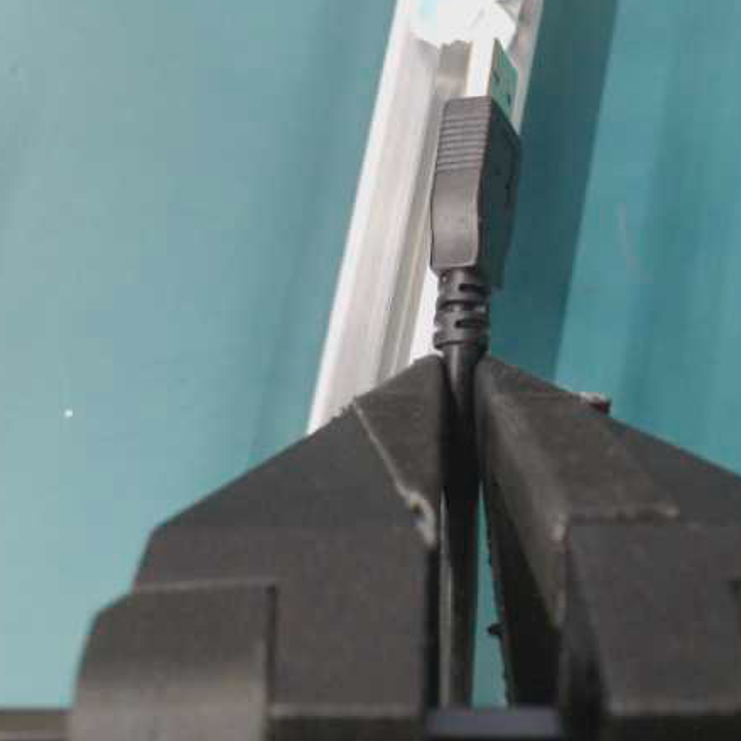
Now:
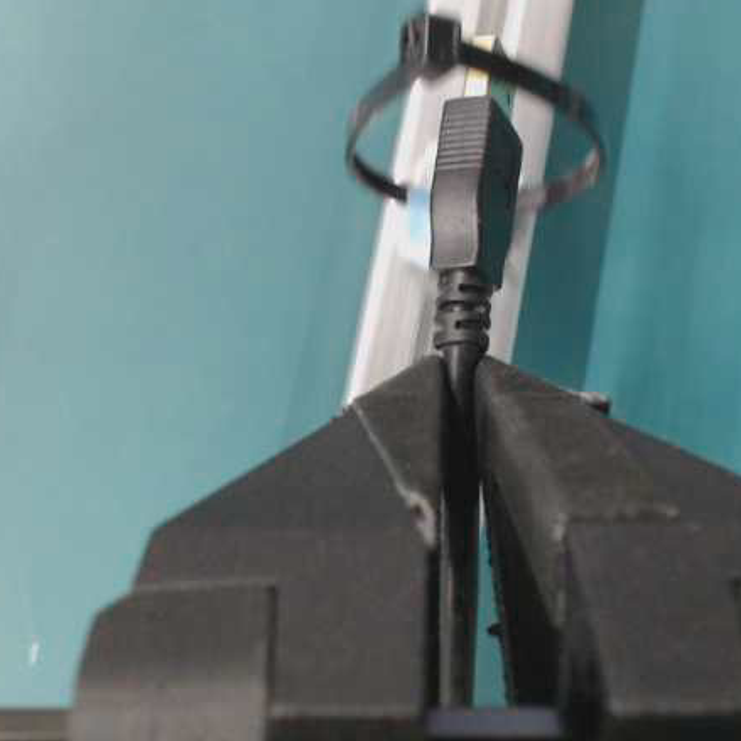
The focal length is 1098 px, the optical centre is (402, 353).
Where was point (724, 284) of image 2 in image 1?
[721, 91]
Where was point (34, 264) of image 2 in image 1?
[62, 61]
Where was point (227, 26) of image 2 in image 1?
out of view
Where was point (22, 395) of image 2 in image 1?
[53, 183]
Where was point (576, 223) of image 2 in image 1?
[579, 31]
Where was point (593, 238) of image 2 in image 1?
[595, 46]
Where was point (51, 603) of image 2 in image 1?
[83, 373]
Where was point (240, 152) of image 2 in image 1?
out of view
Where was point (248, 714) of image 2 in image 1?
on the gripper
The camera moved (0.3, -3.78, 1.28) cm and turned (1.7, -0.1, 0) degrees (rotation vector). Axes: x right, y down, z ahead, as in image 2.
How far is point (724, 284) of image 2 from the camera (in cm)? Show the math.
Match in image 1: (721, 91)
Lens distortion: small
Corrected for the turn = (721, 91) rotated by (-1.7, 0.1, 0) degrees = (721, 125)
Shift in y = 125 - 284 = -159 px
Pixels from centre = 125 - 353 = -228 px
Depth = (focal length * move down - pixels from centre * move ahead) / shift = (1098 * (-3.78) - (-228) * 1.28) / (-159) = (-4150.44 - (-291.84)) / (-159) = -3858.6 / (-159) = 24.3 cm
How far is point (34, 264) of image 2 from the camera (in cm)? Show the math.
Match in image 1: (62, 61)
Lens distortion: small
Corrected for the turn = (62, 61) rotated by (-1.7, 0.1, 0) degrees = (67, 96)
Shift in y = 96 - 264 = -168 px
Pixels from centre = 96 - 353 = -257 px
Depth = (focal length * move down - pixels from centre * move ahead) / shift = (1098 * (-3.78) - (-257) * 1.28) / (-168) = (-4150.44 - (-328.96)) / (-168) = -3821.48 / (-168) = 22.7 cm
